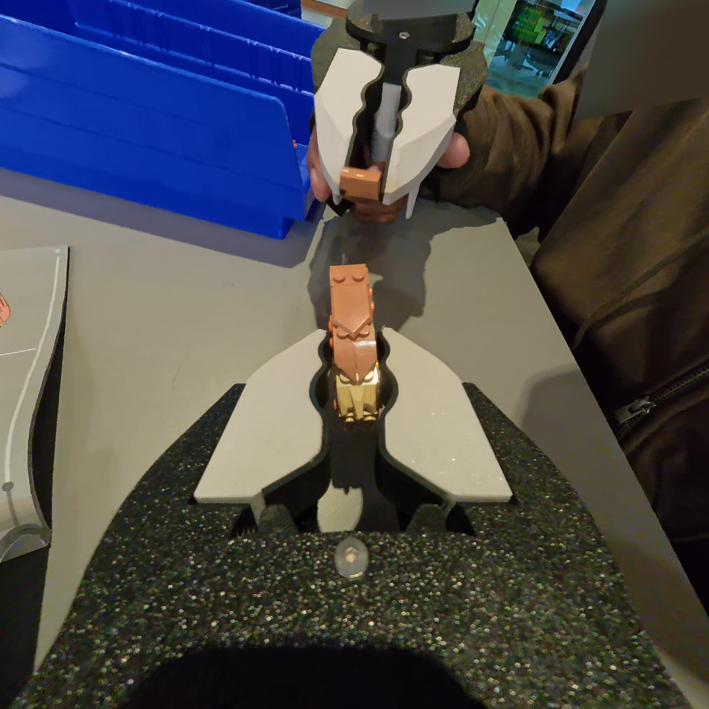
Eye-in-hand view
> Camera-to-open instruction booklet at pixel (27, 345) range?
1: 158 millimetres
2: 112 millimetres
1
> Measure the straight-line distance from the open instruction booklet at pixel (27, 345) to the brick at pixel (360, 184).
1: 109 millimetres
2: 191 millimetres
2
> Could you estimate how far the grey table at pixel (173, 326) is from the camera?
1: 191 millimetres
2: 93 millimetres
1
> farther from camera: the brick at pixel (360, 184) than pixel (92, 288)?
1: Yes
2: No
2
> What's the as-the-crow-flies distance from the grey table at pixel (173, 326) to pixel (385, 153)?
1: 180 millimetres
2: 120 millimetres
1
